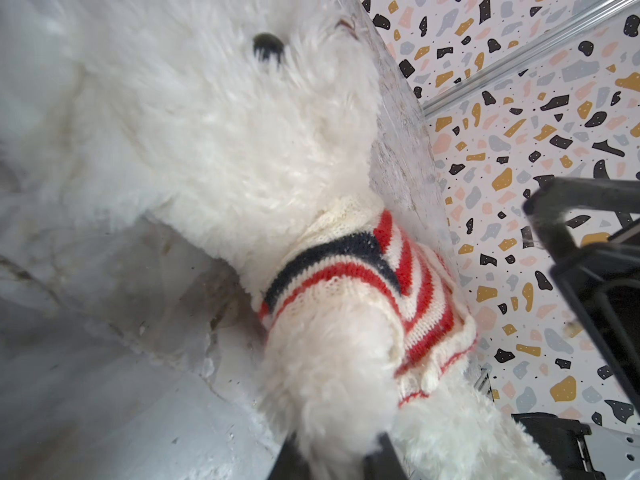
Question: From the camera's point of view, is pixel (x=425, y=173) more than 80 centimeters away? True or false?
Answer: false

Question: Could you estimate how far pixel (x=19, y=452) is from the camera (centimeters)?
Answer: ~8.8 centimeters

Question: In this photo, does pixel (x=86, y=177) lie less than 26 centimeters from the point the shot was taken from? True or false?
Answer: true

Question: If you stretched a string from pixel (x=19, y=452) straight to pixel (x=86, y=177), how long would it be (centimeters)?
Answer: ~8.6 centimeters

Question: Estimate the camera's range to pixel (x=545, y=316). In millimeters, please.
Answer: ~618 millimeters

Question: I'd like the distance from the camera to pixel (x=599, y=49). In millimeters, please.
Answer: ~631 millimeters

